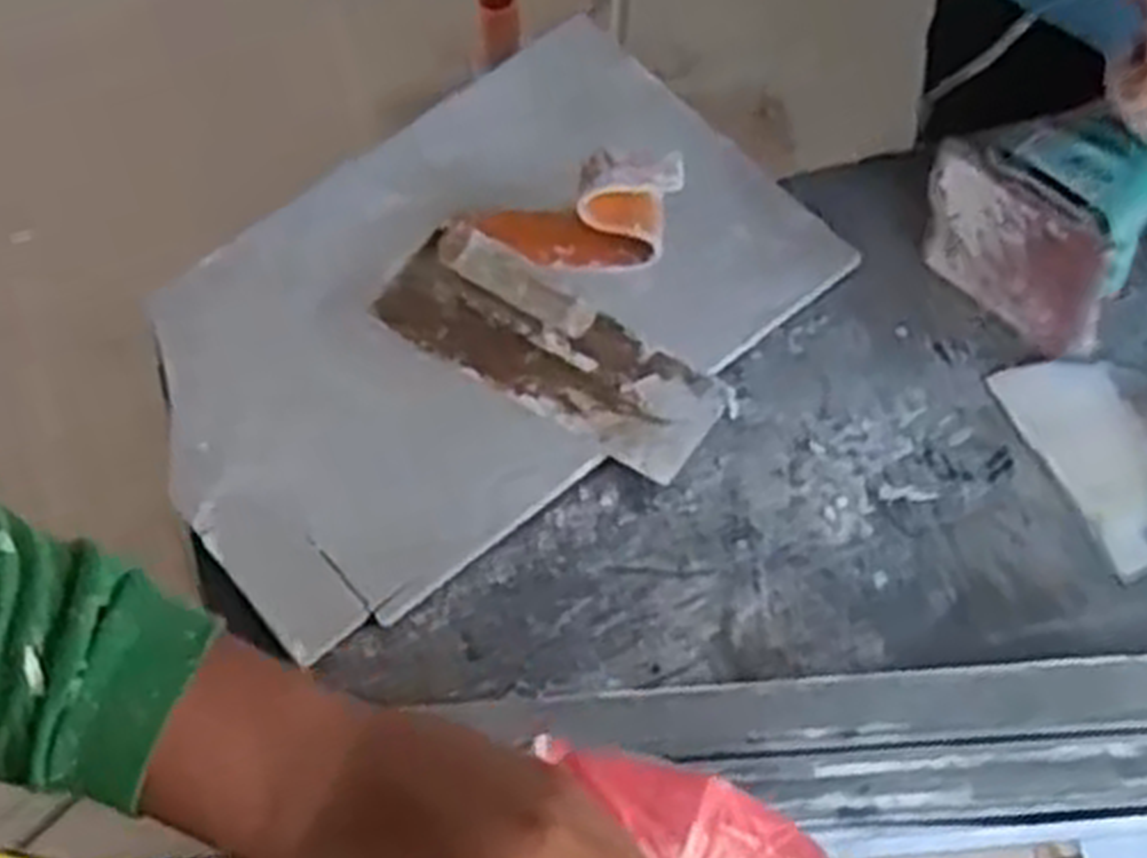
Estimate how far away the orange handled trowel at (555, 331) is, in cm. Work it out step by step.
Opposite edges: (373, 302), (728, 408)
Physical size ≈ 21.9 cm
Apparent size = √((728 - 373)² + (408 - 302)²) = 370 px
Focal length ≈ 1340 px
Distance = focal length · physical size / apparent size = 1340 · 21.9 / 370 = 79.3 cm
